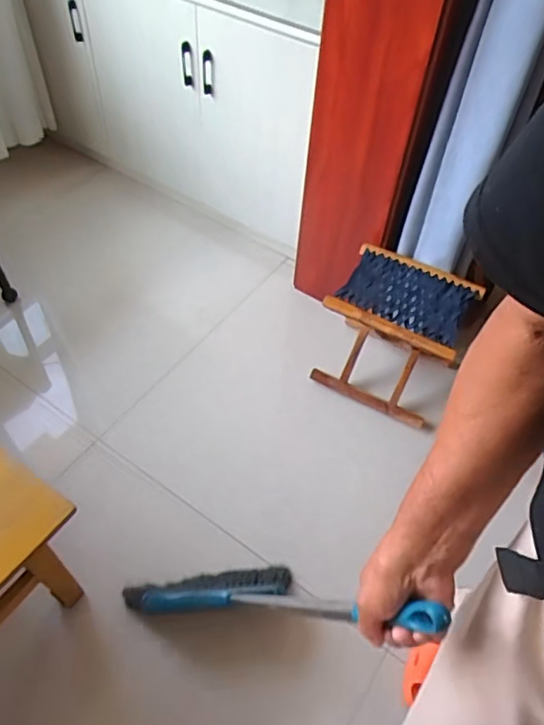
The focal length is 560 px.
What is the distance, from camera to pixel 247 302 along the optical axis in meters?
1.66

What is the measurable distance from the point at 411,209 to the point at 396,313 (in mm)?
262

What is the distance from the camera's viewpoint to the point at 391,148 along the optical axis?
125.8 cm

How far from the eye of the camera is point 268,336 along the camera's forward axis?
1613 millimetres

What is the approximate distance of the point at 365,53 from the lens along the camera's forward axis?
3.686ft

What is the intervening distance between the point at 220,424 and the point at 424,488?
3.370ft

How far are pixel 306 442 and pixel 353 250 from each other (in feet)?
1.88

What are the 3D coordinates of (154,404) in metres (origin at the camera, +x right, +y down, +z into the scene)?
(-0.306, 0.109, 1.451)

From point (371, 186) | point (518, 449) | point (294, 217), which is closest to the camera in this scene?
point (518, 449)

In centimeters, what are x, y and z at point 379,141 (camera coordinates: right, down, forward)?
(24.7, -51.0, 128.7)

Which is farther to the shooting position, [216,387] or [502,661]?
[216,387]

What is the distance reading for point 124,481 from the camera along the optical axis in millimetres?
1315

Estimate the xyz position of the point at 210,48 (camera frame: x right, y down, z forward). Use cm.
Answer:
(-16.7, -85.3, 151.3)

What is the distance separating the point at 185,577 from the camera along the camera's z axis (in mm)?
1189

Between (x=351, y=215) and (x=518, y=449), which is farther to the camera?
(x=351, y=215)

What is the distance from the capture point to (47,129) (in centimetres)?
221.5

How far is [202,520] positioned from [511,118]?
1048 millimetres

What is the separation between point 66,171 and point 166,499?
1.52 meters

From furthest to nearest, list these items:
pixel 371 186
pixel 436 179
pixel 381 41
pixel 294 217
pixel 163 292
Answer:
1. pixel 163 292
2. pixel 294 217
3. pixel 371 186
4. pixel 436 179
5. pixel 381 41

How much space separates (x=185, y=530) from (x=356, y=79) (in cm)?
104.5

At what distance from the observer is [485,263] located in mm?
291

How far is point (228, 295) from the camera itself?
80.91 inches

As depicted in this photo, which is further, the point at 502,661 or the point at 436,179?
the point at 436,179
